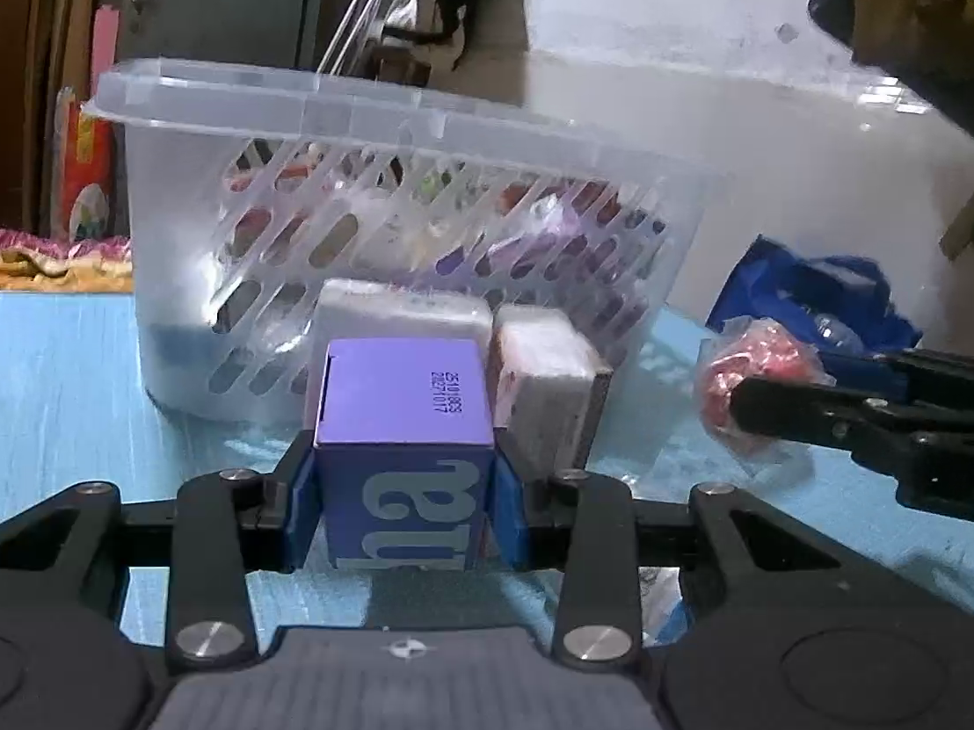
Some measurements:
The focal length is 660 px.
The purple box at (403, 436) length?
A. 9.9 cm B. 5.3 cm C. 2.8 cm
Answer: B. 5.3 cm
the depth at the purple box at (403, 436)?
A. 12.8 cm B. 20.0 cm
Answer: A. 12.8 cm
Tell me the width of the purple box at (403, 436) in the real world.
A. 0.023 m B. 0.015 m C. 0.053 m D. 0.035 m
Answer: D. 0.035 m
